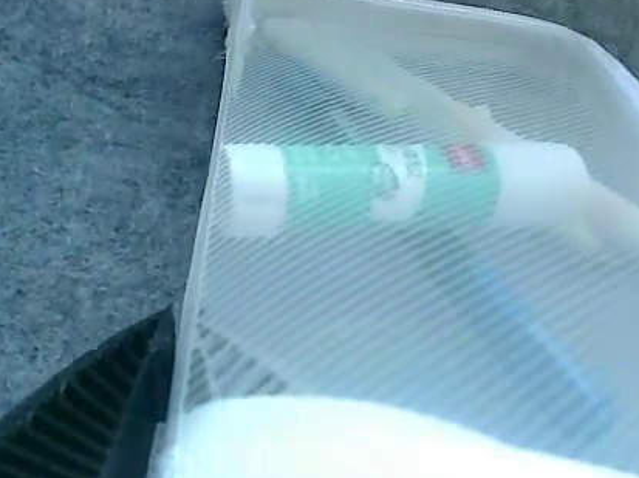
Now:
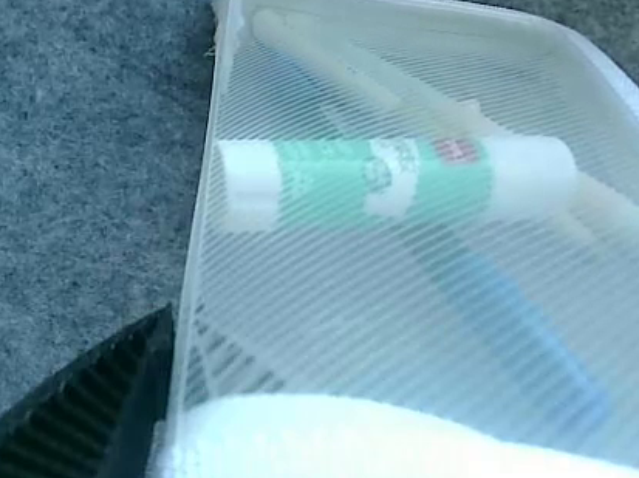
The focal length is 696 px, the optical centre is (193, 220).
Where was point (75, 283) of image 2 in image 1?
[20, 291]
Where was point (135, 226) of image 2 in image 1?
[75, 229]
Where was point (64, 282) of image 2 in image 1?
[8, 291]
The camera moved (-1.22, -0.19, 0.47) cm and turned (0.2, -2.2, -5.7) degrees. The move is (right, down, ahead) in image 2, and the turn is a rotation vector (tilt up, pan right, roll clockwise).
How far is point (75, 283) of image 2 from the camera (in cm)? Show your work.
Match in image 1: (20, 291)
Lens distortion: small
Without the rotation = (20, 291) rotated by (-0.2, 2.2, 5.7) degrees = (42, 277)
Parallax in x = 42 - 75 = -33 px
Pixels from centre = 42 - 193 = -151 px
Depth = (focal length * move right - pixels from centre * move ahead) / parallax = (696 * (-1.22) - (-151) * 0.47) / (-33) = (-849.12 - (-70.97)) / (-33) = -778.15 / (-33) = 23.6 cm
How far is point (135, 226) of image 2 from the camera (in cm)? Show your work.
Match in image 1: (75, 229)
Lens distortion: small
Without the rotation = (75, 229) rotated by (-0.2, 2.2, 5.7) degrees = (102, 221)
Parallax in x = 102 - 135 = -33 px
Pixels from centre = 102 - 193 = -91 px
Depth = (focal length * move right - pixels from centre * move ahead) / parallax = (696 * (-1.22) - (-91) * 0.47) / (-33) = (-849.12 - (-42.77)) / (-33) = -806.35 / (-33) = 24.4 cm
